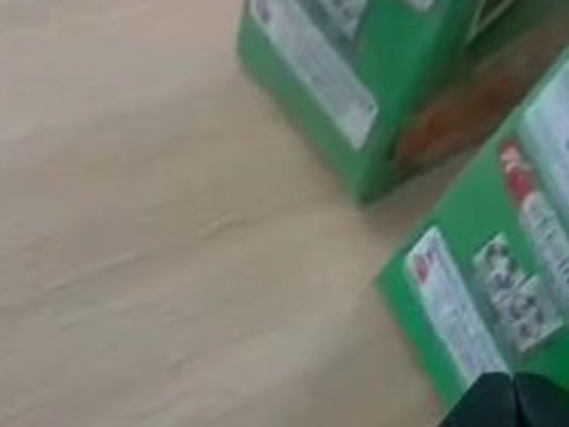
Operator: Along the viewing direction, how far away is pixel x=42, y=204? Answer in m. No need to be exact.
Robot: Roughly 0.14 m.
Operator: Checking: how far is pixel x=44, y=373 from my camera right now? Answer in m. No need to be exact.
Robot: Roughly 0.13 m from the viewpoint.
Operator: Checking: how far is pixel x=78, y=129 from my camera right now? Answer in m. No need to be exact.
Robot: Somewhere near 0.15 m.
Operator: the depth at pixel x=371, y=76? Answer in m. No need to be exact.
Robot: Its depth is about 0.13 m.
Operator: Calculate the distance from pixel x=78, y=129 to pixel x=487, y=208. Answer in m. No need to be exact.
Robot: ~0.08 m
Operator: Please compare pixel x=487, y=208 and pixel x=37, y=222 and say which is nearer to the camera.
Robot: Going with pixel x=487, y=208.
Operator: Please tell me the depth of pixel x=405, y=14 as seen from the camera. Answer in m. No need to be exact.
Robot: Pixel x=405, y=14 sits about 0.12 m away.
